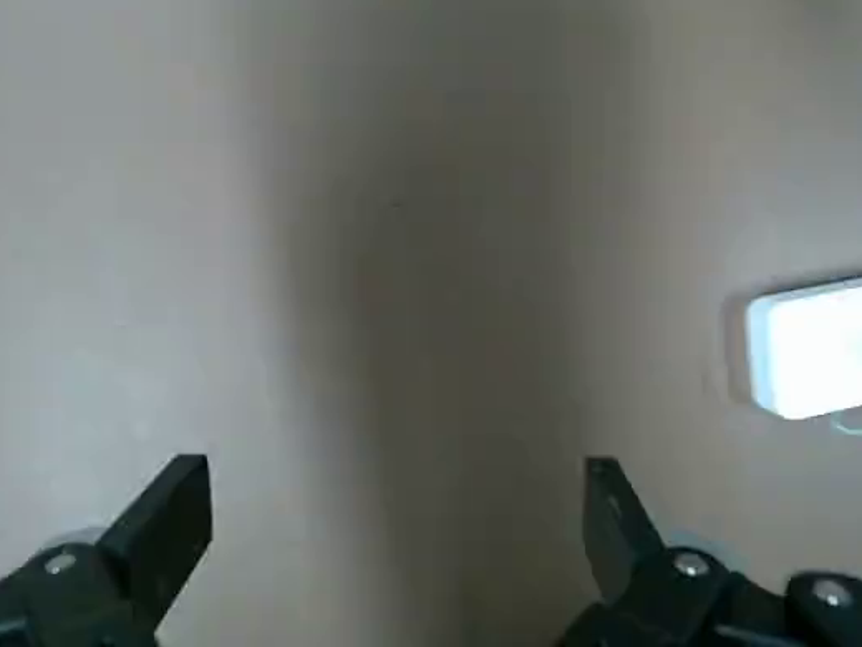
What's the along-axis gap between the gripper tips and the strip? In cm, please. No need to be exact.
31 cm

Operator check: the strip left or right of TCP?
right

